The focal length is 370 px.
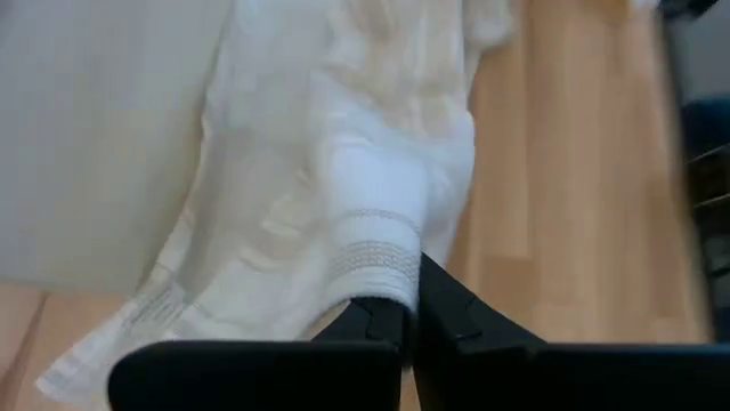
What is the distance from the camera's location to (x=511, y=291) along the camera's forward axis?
296 millimetres

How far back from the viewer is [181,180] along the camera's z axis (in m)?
0.307

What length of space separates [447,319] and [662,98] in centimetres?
41.1

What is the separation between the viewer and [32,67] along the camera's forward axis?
1.114 feet

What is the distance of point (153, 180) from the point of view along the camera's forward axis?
307 mm

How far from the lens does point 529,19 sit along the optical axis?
37.8 centimetres

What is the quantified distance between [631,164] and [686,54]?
5.73 inches

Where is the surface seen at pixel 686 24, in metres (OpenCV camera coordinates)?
(0.328, -0.190, 0.378)

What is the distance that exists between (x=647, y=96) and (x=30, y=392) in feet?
1.888

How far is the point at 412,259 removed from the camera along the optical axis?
94 millimetres

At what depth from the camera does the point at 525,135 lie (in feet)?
1.110

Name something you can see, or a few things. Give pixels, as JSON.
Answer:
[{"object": "woven band", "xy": [382, 262]}]

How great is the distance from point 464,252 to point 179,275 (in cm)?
22.4

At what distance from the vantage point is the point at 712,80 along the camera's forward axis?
0.358 m

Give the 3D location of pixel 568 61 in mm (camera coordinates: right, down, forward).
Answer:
(199, -147, 363)
